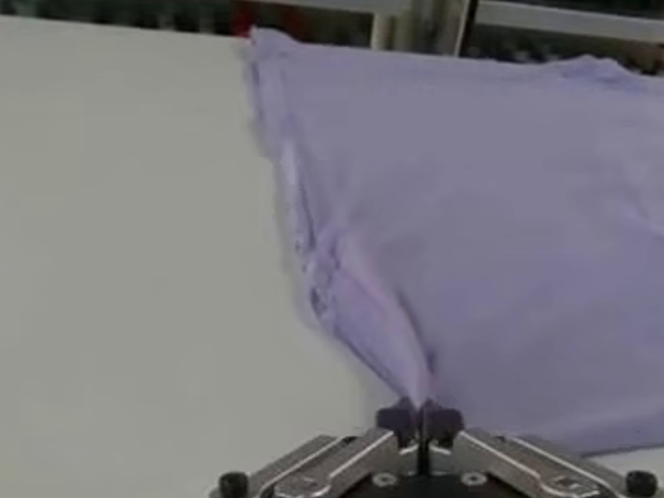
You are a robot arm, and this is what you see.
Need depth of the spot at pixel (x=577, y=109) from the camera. roughly 510 millimeters
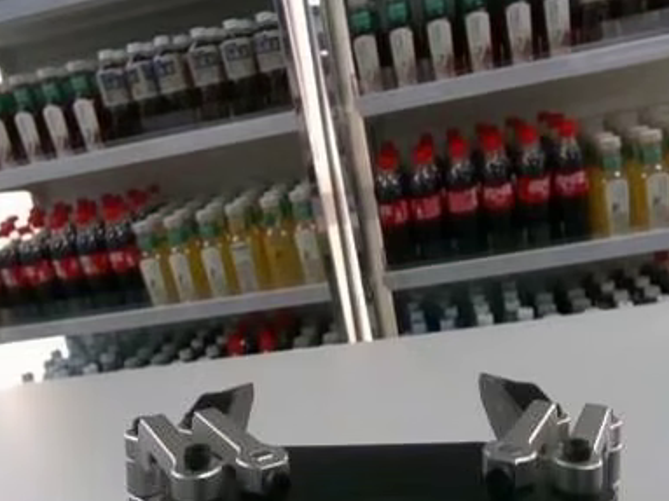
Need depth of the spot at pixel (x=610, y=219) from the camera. roughly 1113 millimeters
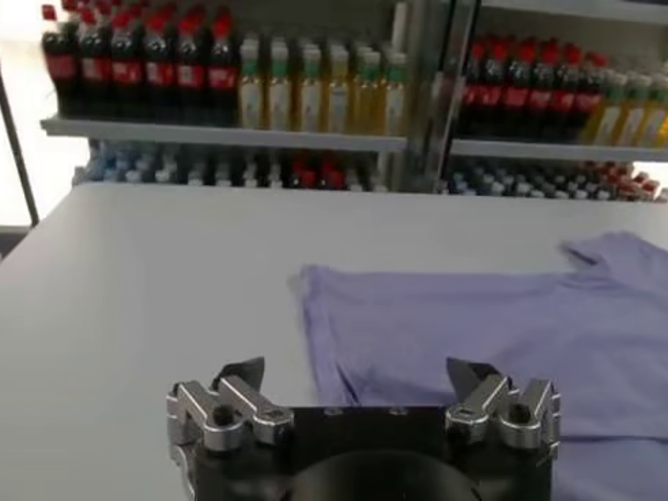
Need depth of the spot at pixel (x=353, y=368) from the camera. roughly 369 millimeters
